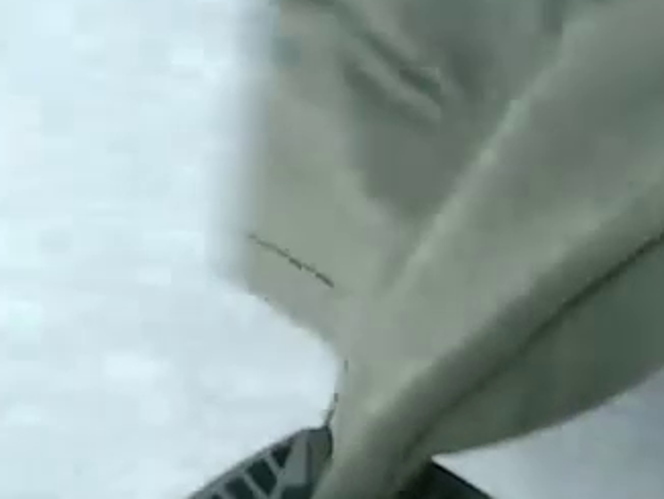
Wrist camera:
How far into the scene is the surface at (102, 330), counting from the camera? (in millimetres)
365 mm.

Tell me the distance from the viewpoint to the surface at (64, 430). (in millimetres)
363 mm.

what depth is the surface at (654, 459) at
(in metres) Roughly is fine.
0.29 m.

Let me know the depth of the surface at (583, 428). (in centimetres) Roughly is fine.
29 cm.

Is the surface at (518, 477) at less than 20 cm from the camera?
Nope.

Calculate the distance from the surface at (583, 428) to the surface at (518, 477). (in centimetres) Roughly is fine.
3 cm.

